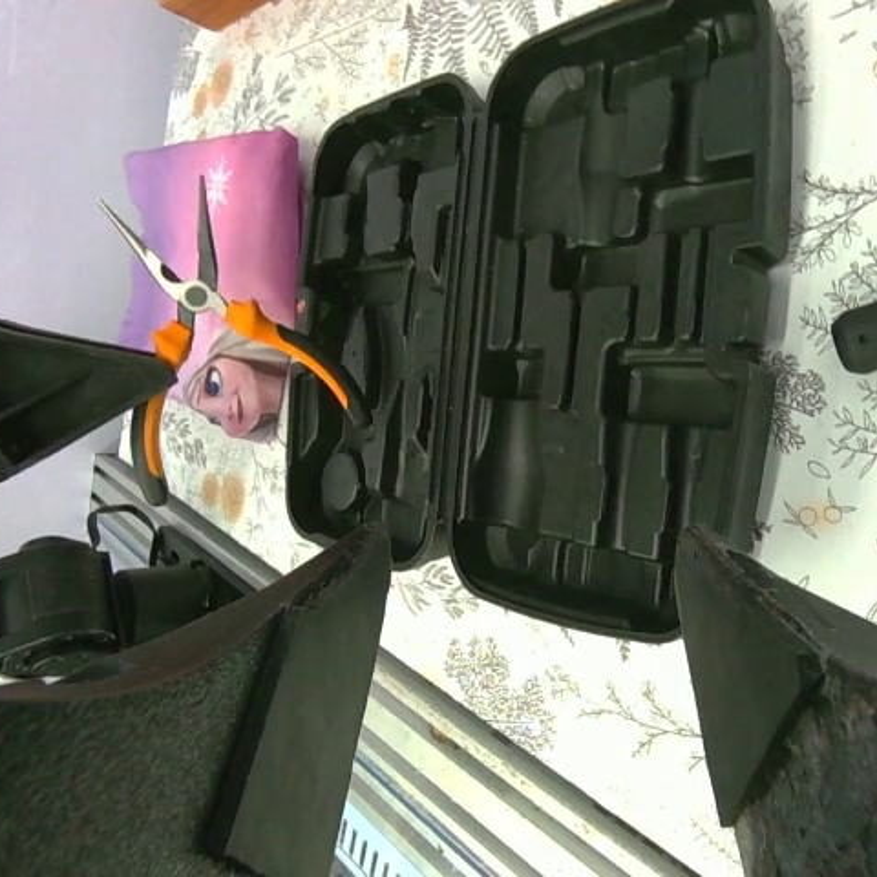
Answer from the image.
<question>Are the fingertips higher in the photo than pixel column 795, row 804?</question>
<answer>yes</answer>
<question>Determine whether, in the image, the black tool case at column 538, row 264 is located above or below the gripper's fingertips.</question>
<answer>above</answer>
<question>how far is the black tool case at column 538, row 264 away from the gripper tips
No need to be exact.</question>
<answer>approx. 20 centimeters</answer>
